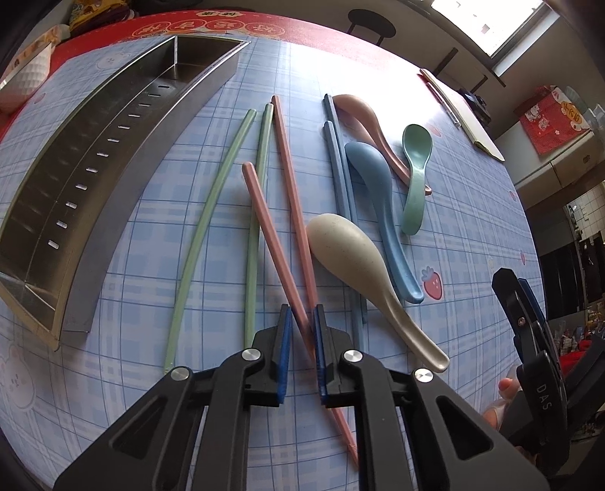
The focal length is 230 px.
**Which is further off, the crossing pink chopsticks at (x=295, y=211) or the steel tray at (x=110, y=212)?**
The crossing pink chopsticks.

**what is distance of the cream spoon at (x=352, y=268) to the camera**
5.4 inches.

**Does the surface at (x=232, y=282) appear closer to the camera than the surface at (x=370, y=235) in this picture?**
Yes.

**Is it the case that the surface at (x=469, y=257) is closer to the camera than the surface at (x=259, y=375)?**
No.

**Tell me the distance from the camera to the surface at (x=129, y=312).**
4.1 inches.

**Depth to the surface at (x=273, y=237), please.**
5.2 inches.

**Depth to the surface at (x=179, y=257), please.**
4.8 inches.

